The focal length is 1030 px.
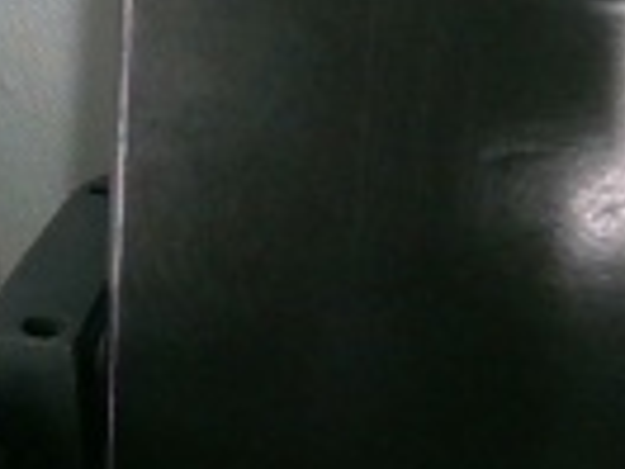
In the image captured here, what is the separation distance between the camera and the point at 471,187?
0.213 ft

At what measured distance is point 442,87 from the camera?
0.210 ft

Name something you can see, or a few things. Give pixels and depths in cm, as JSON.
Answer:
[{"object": "dark glossy box", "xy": [504, 30], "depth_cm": 6.3}]

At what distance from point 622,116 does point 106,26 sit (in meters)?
0.07

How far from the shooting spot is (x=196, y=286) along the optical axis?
0.07m

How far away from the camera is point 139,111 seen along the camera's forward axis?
0.07 meters

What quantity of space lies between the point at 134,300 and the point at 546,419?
2.8 centimetres

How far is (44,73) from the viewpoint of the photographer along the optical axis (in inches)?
4.71

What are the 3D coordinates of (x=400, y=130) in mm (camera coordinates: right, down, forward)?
(6, -7, 65)

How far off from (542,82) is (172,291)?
27 millimetres

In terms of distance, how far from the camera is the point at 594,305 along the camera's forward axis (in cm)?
6.5

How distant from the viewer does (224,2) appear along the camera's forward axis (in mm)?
65

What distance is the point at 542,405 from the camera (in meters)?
0.07

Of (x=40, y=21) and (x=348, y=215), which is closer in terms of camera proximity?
(x=348, y=215)

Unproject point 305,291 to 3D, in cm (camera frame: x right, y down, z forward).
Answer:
(0.0, 0.4, 6.7)

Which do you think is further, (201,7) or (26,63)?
(26,63)
